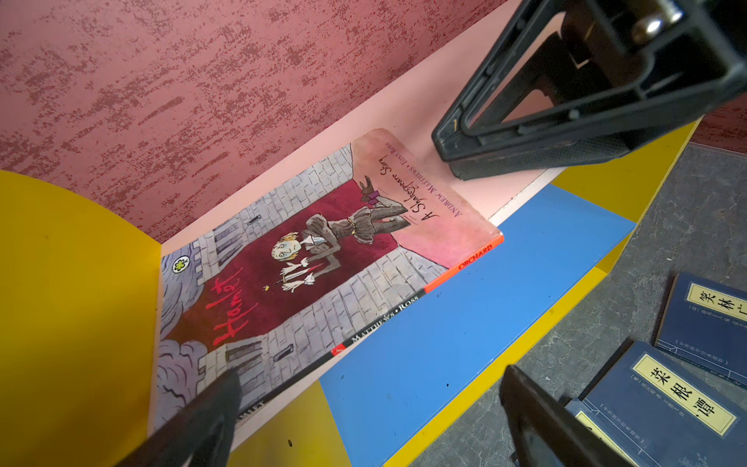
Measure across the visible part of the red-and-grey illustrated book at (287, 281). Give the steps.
Actual size ≈ 20.5 cm
Edge pixels: (154, 378), (432, 177)
Apparent size = √((432 − 154)² + (378 − 177)²) = 343 px
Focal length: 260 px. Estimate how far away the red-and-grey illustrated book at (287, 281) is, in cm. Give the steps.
Distance from the camera = focal length × actual size ÷ apparent size = 260 × 20.5 ÷ 343 = 15.5 cm
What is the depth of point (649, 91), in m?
0.076
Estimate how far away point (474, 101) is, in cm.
10.7
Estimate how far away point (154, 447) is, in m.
0.063
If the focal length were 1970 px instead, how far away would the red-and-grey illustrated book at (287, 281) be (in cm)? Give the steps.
Distance from the camera = focal length × actual size ÷ apparent size = 1970 × 20.5 ÷ 343 = 117.7 cm
